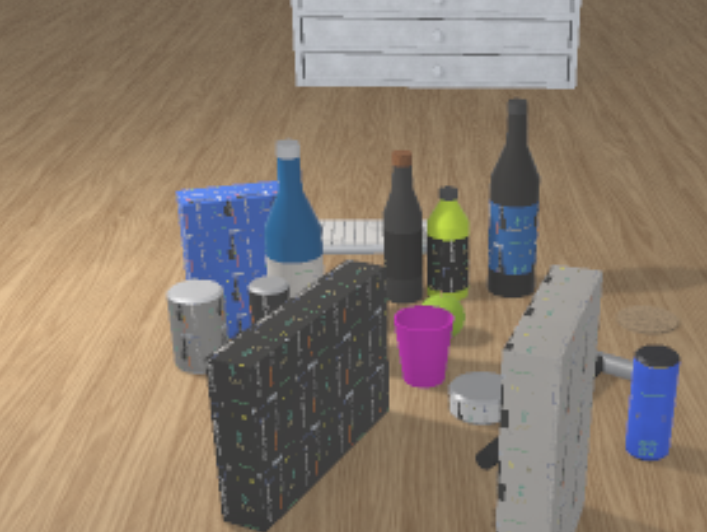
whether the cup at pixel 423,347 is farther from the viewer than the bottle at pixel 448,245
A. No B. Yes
A

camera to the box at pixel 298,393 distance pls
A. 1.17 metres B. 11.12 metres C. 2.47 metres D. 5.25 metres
A

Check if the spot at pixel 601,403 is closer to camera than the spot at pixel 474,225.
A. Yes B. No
A

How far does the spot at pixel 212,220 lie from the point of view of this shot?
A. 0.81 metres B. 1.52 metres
B

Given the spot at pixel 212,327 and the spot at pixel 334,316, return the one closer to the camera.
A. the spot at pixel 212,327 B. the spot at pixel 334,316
B

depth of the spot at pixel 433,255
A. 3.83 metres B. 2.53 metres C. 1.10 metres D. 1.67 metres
D

